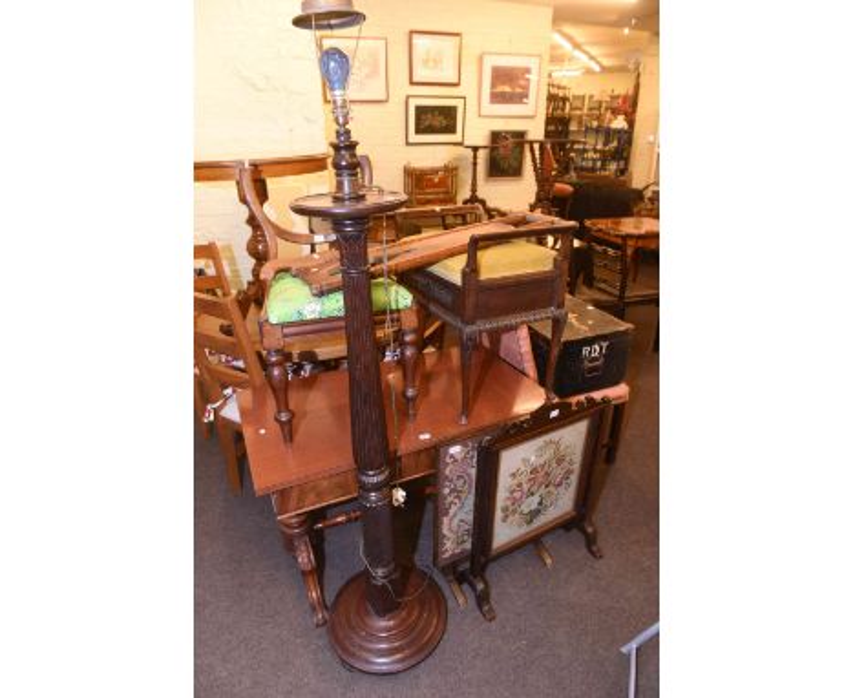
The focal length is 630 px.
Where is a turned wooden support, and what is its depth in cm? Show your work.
Position in the image: (369, 419)
Edges: (351, 222), (384, 613)
Span in pixels = √((384 − 351)² + (613 − 222)²) = 392 px
Real span ≈ 98.6 cm
Distance from the camera = focal length × real span ÷ span in pixels = 630 × 98.6 ÷ 392 = 158.5 cm
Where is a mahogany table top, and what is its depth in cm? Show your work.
Position in the image: (406, 437)
Edges: (249, 444), (534, 382)
Span in pixels = √((534 − 249)² + (444 − 382)²) = 292 px
Real span ≈ 95.6 cm
Distance from the camera = focal length × real span ÷ span in pixels = 630 × 95.6 ÷ 292 = 206.3 cm
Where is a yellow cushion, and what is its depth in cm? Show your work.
Position in the image: (499, 262)
Edges: (428, 269), (554, 254)
Span in pixels = √((554 − 428)² + (269 − 254)²) = 127 px
Real span ≈ 40.8 cm
Distance from the camera = focal length × real span ÷ span in pixels = 630 × 40.8 ÷ 127 = 202.4 cm
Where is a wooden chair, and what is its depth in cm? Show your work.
Position in the image: (318, 326)
Edges: (238, 176), (406, 399)
Span in pixels = √((406 − 238)² + (399 − 176)²) = 279 px
Real span ≈ 84.6 cm
Distance from the camera = focal length × real span ÷ span in pixels = 630 × 84.6 ÷ 279 = 191.0 cm
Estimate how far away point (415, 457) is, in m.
1.921
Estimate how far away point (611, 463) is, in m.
2.743
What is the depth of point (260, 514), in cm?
247.0
